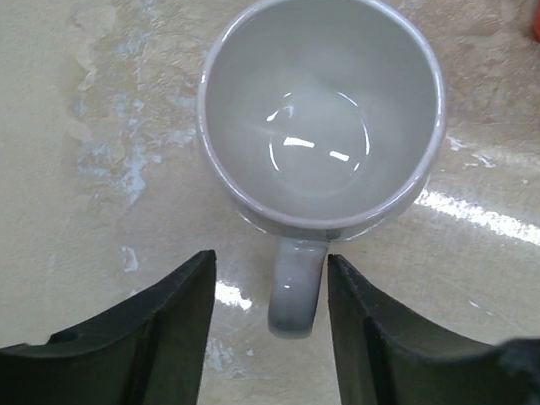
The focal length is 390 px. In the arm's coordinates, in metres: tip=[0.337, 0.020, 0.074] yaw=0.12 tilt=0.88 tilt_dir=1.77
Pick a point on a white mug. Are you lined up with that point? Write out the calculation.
White mug: at (320, 98)
Spot straight below the gripper: (270, 263)
Gap right in the picture ~ 0.018 m
Gap up in the picture ~ 0.067 m
Picture right, in the arm's axes = (cos(yaw), sin(yaw)) = (cos(0.12), sin(0.12)) = (0.993, 0.120)
Picture up, in the arm's axes = (-sin(yaw), cos(yaw)) = (-0.120, 0.993)
Move = gap right * picture right + gap up * picture up = 0.018 * (0.993, 0.120) + 0.067 * (-0.120, 0.993) = (0.010, 0.069) m
Target = tip + move = (0.337, 0.020) + (0.010, 0.069) = (0.347, 0.089) m
Distance to move = sqrt(0.010**2 + 0.069**2) = 0.070 m
Lined up (within 0.02 m)? 0.070 >= 0.02, so no
